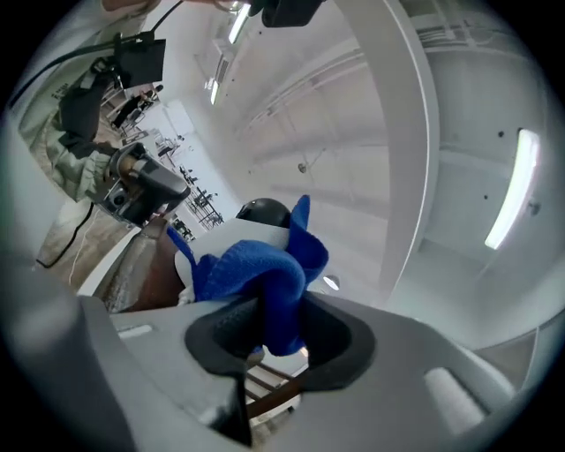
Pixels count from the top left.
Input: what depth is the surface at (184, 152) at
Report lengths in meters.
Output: 5.964 m
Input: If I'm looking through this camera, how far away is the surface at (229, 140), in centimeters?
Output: 498.3 cm
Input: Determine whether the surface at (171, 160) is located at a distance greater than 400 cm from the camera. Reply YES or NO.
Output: YES
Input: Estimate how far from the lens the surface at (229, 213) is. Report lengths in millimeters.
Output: 7431 mm
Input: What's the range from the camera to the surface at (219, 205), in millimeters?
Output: 7101 mm
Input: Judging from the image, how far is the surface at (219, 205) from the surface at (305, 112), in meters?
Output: 6.477 m
